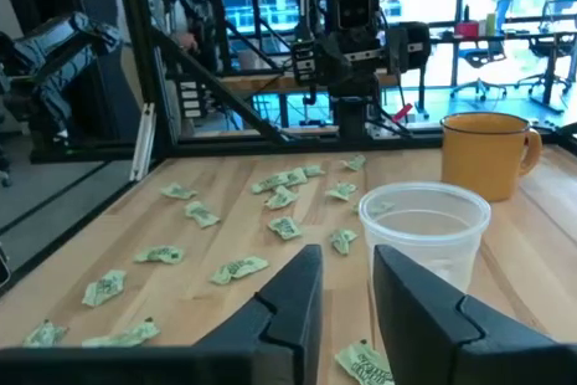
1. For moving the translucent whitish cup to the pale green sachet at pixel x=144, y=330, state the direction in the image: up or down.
Down
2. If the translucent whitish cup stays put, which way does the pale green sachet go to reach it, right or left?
Right
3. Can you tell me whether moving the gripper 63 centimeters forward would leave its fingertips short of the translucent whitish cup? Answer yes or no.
No
